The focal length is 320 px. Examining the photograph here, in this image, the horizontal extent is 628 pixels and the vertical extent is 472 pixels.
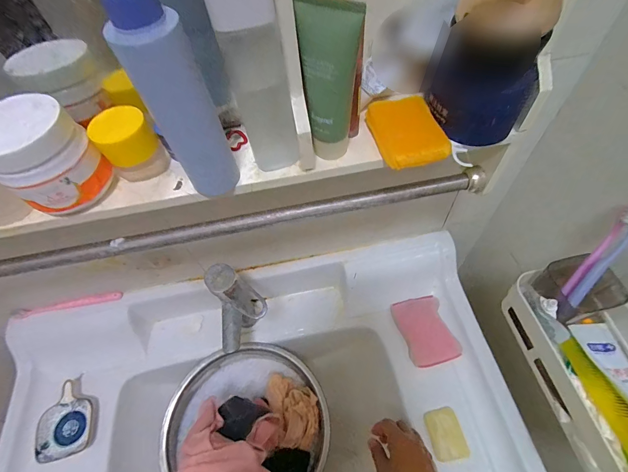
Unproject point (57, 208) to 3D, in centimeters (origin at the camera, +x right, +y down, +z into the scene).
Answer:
(-21.0, -2.2, 27.1)

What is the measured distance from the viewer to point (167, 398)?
0.58 metres

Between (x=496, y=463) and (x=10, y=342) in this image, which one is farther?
(x=10, y=342)

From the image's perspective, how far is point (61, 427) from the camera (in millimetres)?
532

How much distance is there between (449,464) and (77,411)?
61.7 cm

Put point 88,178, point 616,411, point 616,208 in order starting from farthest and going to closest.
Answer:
point 616,208 → point 616,411 → point 88,178

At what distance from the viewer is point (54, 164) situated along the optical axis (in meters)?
0.25

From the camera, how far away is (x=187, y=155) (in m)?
0.26

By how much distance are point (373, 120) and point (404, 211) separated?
30.1 centimetres

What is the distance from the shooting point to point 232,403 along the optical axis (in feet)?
1.51

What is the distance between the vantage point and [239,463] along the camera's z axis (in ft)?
1.21

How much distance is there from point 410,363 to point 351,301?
0.15 meters

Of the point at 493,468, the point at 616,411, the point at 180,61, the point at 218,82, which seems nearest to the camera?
the point at 180,61

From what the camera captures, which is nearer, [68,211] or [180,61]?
[180,61]

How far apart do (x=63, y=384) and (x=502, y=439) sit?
726 millimetres

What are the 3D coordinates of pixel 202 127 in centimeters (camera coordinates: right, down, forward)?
(-8.4, -8.2, 25.0)

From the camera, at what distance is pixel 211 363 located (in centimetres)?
59.2

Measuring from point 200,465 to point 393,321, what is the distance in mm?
363

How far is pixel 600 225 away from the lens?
0.38 m

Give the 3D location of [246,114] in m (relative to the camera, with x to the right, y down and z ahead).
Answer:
(-0.054, -0.096, 0.262)

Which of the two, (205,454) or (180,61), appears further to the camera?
(205,454)

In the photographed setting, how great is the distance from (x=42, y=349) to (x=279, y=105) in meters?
0.63

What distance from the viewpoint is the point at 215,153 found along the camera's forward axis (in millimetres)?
270
